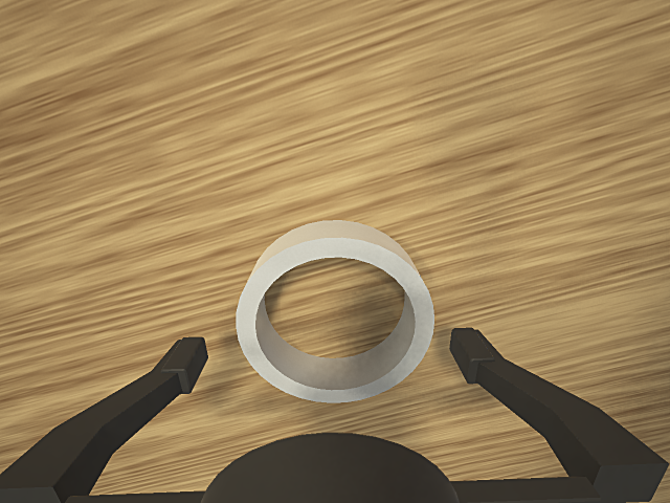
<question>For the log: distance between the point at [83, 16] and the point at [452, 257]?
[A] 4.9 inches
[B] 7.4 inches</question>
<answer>B</answer>
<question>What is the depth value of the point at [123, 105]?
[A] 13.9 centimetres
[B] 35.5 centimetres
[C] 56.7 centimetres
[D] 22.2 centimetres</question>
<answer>A</answer>
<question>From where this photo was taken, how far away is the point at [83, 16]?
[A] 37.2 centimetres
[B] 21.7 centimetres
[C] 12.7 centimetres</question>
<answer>C</answer>
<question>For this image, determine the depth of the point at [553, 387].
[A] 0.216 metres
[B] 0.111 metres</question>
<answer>B</answer>
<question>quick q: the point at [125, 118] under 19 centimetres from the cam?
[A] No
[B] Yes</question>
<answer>B</answer>
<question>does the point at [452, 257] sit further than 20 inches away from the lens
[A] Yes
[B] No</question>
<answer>B</answer>
